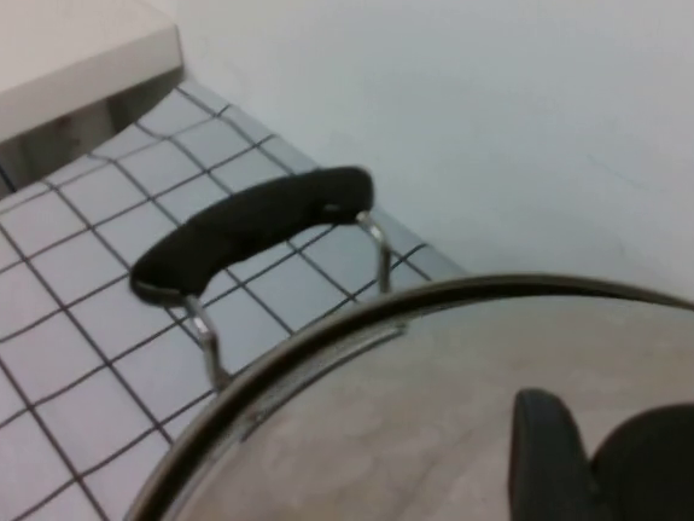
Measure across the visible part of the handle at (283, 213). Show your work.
Physical span ≈ 7.7 cm
Opposite edges: (130, 286), (367, 174)
Span in the image = √((367 − 130)² + (286 − 174)²) = 262 px
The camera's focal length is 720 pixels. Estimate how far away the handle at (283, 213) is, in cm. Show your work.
Depth = focal length × physical span ÷ span in the image = 720 × 7.7 ÷ 262 = 21.2 cm
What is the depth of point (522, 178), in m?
0.356
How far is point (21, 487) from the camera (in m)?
0.328
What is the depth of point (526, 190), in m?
0.357
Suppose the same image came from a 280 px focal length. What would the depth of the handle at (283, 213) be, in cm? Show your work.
Depth = focal length × physical span ÷ span in the image = 280 × 7.7 ÷ 262 = 8.2 cm
